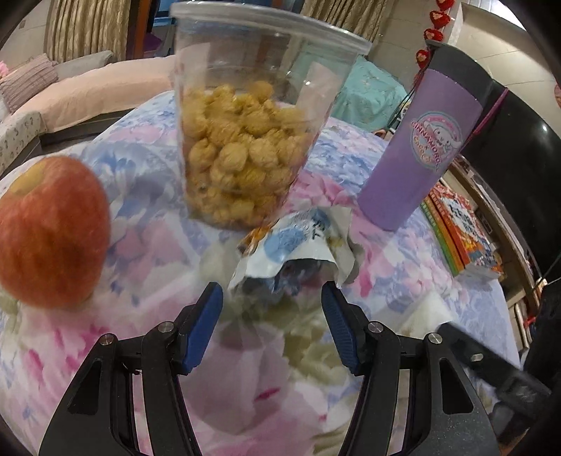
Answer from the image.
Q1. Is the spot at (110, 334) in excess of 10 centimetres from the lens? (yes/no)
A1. No

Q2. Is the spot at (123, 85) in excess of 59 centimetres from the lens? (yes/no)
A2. Yes

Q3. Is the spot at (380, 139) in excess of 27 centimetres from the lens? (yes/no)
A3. Yes

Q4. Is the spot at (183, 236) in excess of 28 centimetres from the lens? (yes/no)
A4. No

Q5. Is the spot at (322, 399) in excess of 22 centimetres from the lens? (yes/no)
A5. No

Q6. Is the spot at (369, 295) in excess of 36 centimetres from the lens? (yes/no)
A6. No

